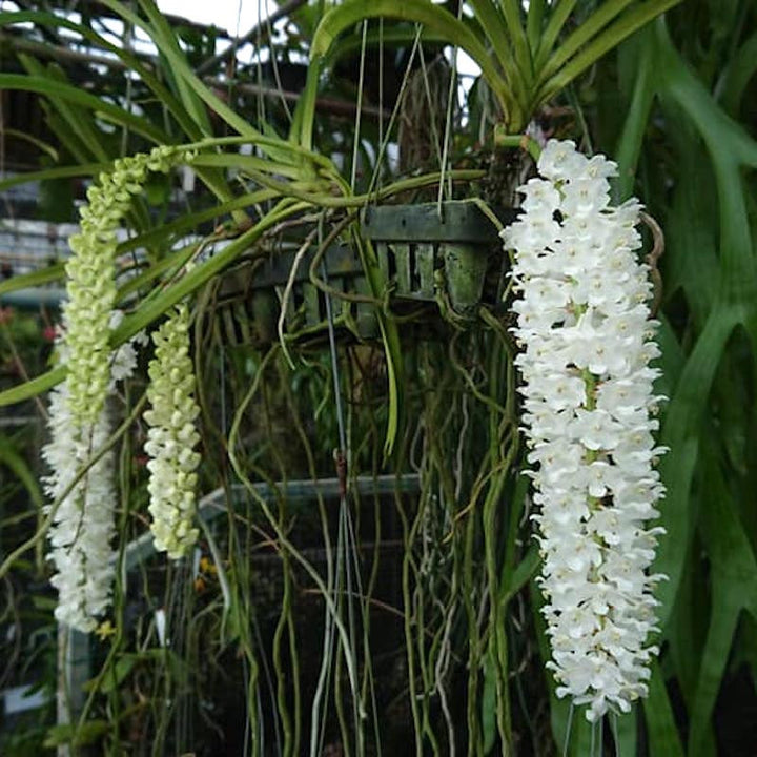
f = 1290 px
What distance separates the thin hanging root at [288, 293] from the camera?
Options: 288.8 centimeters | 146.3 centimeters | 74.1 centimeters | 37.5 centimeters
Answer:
74.1 centimeters
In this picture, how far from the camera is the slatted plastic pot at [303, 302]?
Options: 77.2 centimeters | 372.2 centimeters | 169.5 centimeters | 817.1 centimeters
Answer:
77.2 centimeters
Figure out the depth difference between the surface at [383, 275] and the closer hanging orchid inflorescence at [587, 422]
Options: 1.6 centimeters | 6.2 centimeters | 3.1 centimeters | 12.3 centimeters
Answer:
12.3 centimeters
